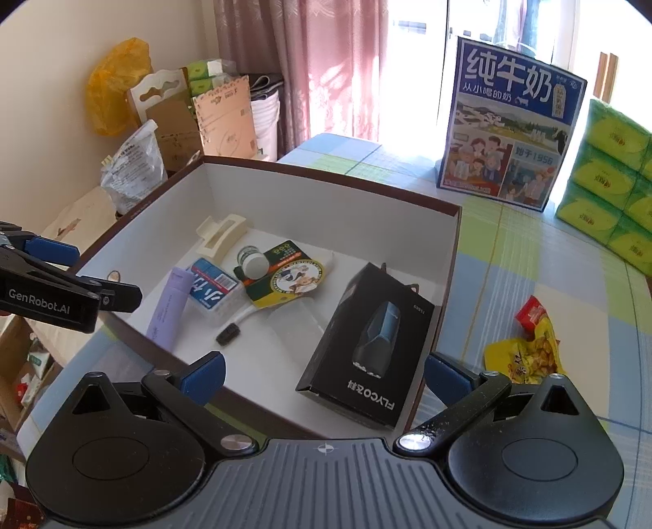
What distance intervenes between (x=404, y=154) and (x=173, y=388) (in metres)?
0.64

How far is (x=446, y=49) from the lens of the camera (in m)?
1.09

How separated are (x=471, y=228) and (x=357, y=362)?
32.5 centimetres

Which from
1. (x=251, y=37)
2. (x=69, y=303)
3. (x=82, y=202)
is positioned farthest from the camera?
(x=251, y=37)

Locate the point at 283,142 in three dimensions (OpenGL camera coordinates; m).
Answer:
(-0.241, 0.798, -1.614)

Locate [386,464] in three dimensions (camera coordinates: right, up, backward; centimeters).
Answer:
(1.2, -3.6, -5.1)

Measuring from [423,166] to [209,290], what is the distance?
47.5cm

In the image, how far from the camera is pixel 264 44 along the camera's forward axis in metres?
1.29

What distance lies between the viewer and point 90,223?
39.23 inches

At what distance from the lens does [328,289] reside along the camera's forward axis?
360mm

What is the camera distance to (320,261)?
0.37 m

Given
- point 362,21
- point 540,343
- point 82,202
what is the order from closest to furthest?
point 540,343, point 362,21, point 82,202

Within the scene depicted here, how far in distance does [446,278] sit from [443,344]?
11.1 cm

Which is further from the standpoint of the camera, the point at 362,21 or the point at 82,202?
the point at 82,202

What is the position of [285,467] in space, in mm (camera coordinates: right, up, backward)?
(-8, -36, -50)

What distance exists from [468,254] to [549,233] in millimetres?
203

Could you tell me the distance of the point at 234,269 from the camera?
386 millimetres

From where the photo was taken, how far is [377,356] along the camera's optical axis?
23.7cm

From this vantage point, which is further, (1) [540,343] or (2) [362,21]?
(2) [362,21]

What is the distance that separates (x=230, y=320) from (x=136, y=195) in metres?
0.90

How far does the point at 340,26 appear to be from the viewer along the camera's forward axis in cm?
108.5

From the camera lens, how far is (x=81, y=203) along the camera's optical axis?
1.13m

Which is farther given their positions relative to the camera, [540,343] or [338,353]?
[540,343]
